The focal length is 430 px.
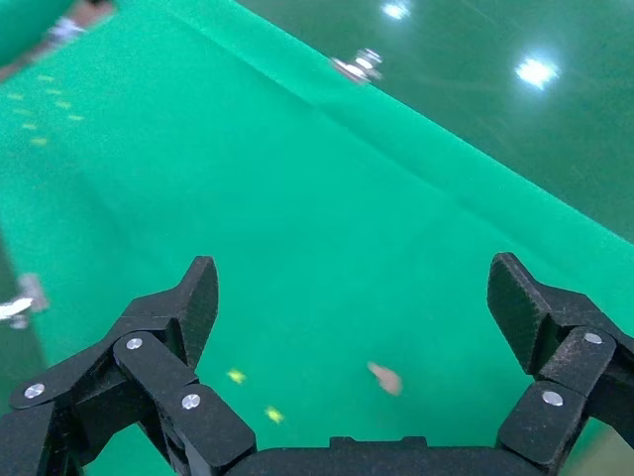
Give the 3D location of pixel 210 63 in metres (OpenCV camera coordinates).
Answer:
(-0.181, -0.296, 0.740)

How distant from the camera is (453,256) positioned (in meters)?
0.48

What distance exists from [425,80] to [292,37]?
0.25m

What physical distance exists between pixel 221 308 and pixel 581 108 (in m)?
0.51

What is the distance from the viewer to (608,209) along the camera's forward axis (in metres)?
0.47

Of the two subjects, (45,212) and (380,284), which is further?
(45,212)

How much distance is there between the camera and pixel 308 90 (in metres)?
0.65

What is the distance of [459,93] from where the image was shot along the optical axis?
0.59m

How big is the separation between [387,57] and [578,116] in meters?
0.28

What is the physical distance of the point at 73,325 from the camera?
561mm

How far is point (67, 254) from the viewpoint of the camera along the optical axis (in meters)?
0.61

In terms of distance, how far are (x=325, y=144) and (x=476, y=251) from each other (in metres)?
0.25

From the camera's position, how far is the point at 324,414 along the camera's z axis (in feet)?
1.43

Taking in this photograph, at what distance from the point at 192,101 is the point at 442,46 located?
398 millimetres

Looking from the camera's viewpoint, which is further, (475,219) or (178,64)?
(178,64)

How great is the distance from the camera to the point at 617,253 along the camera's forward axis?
0.45 m

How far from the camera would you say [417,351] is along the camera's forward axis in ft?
1.44

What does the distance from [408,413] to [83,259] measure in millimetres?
474

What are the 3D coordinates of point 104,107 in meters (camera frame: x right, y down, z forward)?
(-0.374, -0.229, 0.768)

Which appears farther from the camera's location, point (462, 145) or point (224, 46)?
point (224, 46)

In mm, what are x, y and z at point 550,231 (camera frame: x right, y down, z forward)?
(261, -7, 476)
